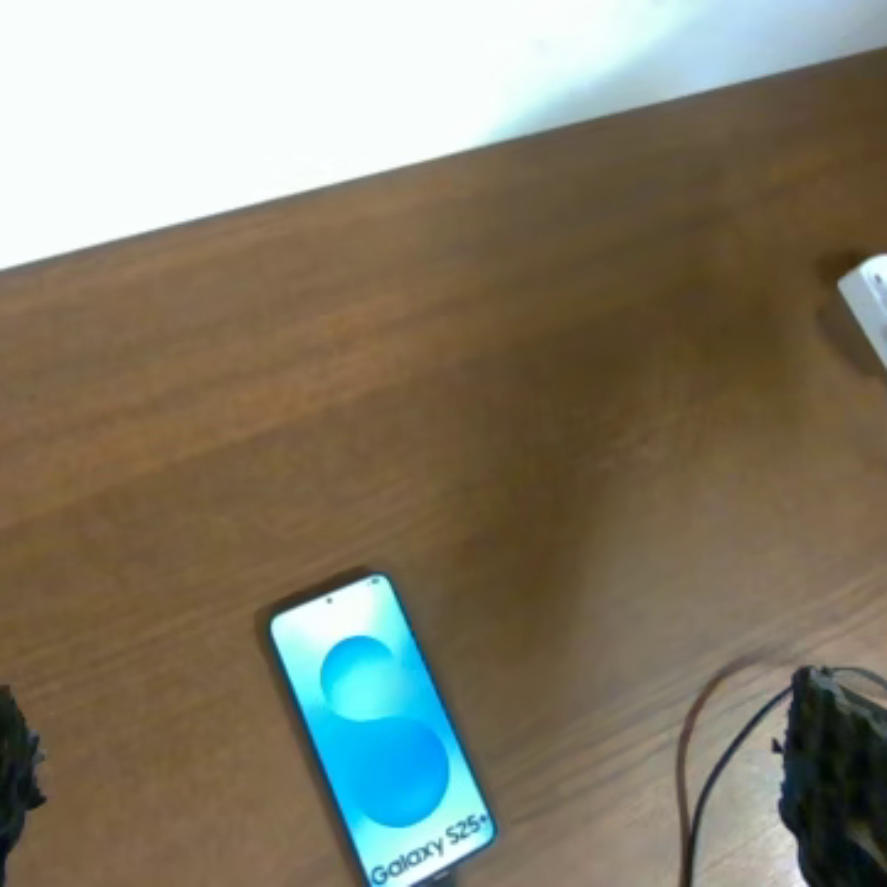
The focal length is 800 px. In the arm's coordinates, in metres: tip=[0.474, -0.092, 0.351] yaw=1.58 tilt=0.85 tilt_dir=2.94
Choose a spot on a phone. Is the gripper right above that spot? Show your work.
Phone: at (388, 747)
Spot straight below the gripper: (252, 746)
Error right in the image ≈ 0.071 m
Error up in the image ≈ 0.000 m
Image right, in the arm's axes = (cos(yaw), sin(yaw)) = (cos(1.58), sin(1.58)) = (-0.009, 1.000)
Image up, in the arm's axes = (-sin(yaw), cos(yaw)) = (-1.000, -0.009)
Move = error right × image right + error up × image up = 0.071 × (-0.009, 1.000) + 0.000 × (-1.000, -0.009) = (-0.001, 0.071) m
Target = tip + move = (0.474, -0.092) + (-0.001, 0.071) = (0.473, -0.021) m
Length of the move = √((-0.001)² + 0.071²) = 0.071 m
Lined up (within 0.02 m)? 0.071 ≥ 0.02, so no
